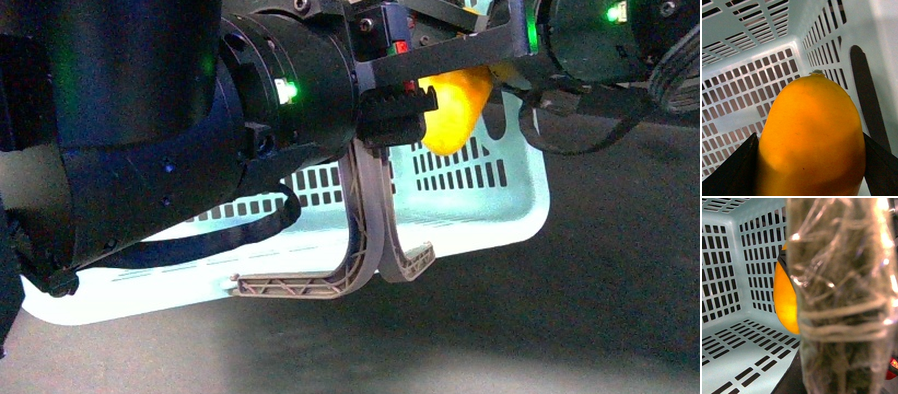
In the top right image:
does the camera sit more than 10 cm from pixel <836, 150>
Reply YES or NO. NO.
Which one's further back, pixel <816, 113> or the slotted basket walls at <721, 118>? The slotted basket walls at <721, 118>.
Estimate the true distance between pixel <774, 29> and the slotted basket walls at <721, 118>. 18.2 cm.
How far are pixel <836, 150> and pixel <816, 113> from each other? 1.9 cm.
